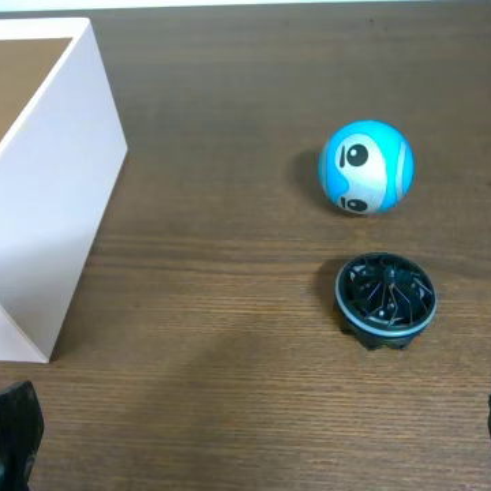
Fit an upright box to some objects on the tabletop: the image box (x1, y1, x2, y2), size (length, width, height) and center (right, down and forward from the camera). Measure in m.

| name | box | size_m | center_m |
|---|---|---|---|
| black plastic strainer | [336, 252, 436, 349] | [0.051, 0.050, 0.026] | [0.074, 0.033, 0.239] |

